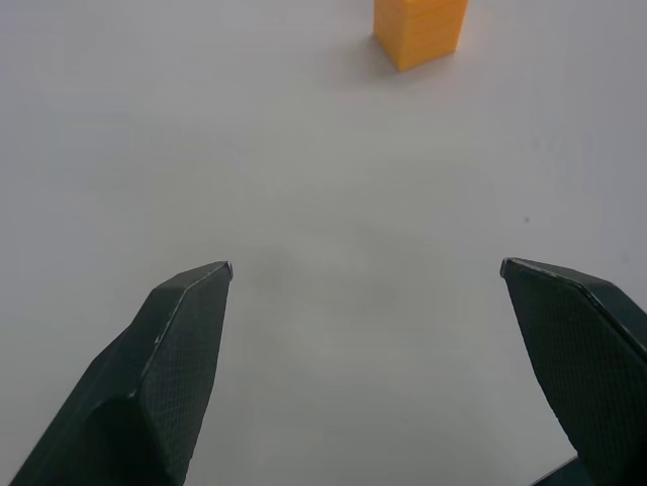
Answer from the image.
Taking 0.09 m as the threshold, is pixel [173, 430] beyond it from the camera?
No.
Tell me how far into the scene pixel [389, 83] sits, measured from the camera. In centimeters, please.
19.0 cm.
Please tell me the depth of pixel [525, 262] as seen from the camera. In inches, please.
3.6 in.
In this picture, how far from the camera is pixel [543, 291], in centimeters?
8.2 cm.
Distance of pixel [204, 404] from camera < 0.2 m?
Yes.
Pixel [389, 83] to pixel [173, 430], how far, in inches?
6.9 in.
